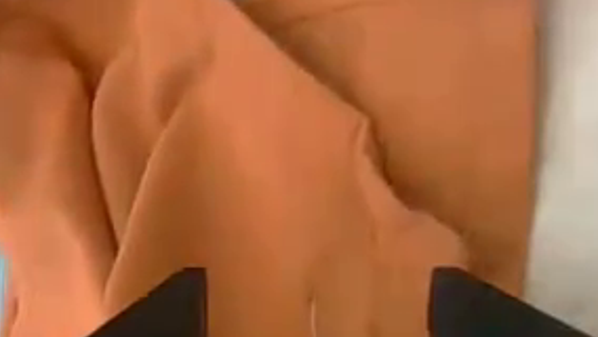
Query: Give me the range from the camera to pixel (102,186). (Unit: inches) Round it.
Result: Approximately 8 inches
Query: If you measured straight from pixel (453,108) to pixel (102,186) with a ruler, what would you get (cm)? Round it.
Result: Approximately 12 centimeters
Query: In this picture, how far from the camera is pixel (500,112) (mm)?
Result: Approximately 125 millimeters
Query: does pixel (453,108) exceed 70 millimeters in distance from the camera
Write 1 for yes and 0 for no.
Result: 1
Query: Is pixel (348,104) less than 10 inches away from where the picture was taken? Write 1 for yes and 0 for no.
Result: 1
